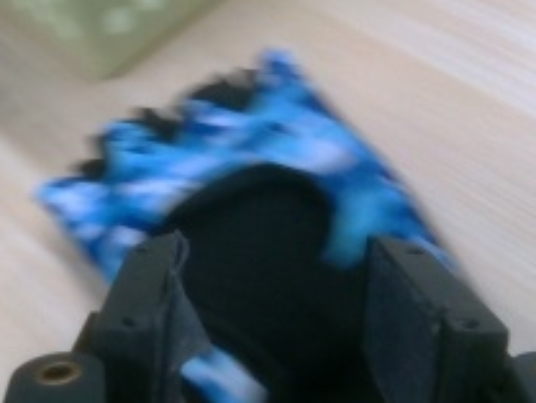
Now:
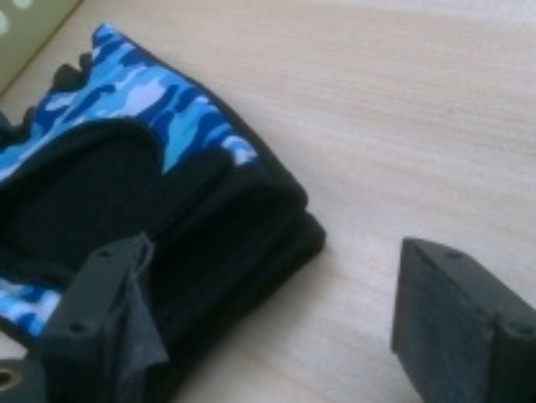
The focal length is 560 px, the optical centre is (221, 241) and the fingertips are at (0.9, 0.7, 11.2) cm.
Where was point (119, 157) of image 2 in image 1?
[286, 209]
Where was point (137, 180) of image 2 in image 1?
[306, 244]
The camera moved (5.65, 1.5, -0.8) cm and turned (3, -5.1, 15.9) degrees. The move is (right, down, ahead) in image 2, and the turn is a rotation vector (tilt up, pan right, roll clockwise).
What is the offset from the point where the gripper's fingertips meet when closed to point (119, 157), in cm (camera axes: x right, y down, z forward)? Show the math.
Same point in image 1: (286, 209)
Lens distortion: small
Corrected for the turn = (286, 209) rotated by (-3, 5.1, -15.9) degrees = (329, 214)
Parallax in x = 329 - 119 = 210 px
Pixels from centre = 329 - 221 = 108 px
Depth = (focal length * move right - pixels from centre * move ahead) / parallax = (560 * 5.65 - 108 * (-0.8)) / 210 = (3164 - (-86.4)) / 210 = 3250.4 / 210 = 15.5 cm
Right of the camera = (x - centre x) * depth / focal length = (119 - 221) * 15.5 / 560 = -2.8 cm
Down from the camera = (y - centre y) * depth / focal length = (157 - 241) * 15.5 / 560 = -2.3 cm
From the fingertips = (right, down, depth) - fingertips = (-2.8, -2.3, 15.5) - (0.9, 0.7, 11.2) = (-3.7, -3.0, 4.3) cm
If I closed now, would that point be between the fingertips? no
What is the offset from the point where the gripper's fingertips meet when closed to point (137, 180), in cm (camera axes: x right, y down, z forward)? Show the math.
Same point in image 1: (306, 244)
Lens distortion: small
Corrected for the turn = (306, 244) rotated by (-3, 5.1, -15.9) degrees = (359, 242)
Parallax in x = 359 - 137 = 222 px
Pixels from centre = 359 - 221 = 138 px
Depth = (focal length * move right - pixels from centre * move ahead) / parallax = (560 * 5.65 - 138 * (-0.8)) / 222 = (3164 - (-110.4)) / 222 = 3274.4 / 222 = 14.7 cm
Right of the camera = (x - centre x) * depth / focal length = (137 - 221) * 14.7 / 560 = -2.2 cm
Down from the camera = (y - centre y) * depth / focal length = (180 - 241) * 14.7 / 560 = -1.6 cm
From the fingertips = (right, down, depth) - fingertips = (-2.2, -1.6, 14.7) - (0.9, 0.7, 11.2) = (-3.1, -2.3, 3.5) cm
If I closed now, would that point be between the fingertips? no
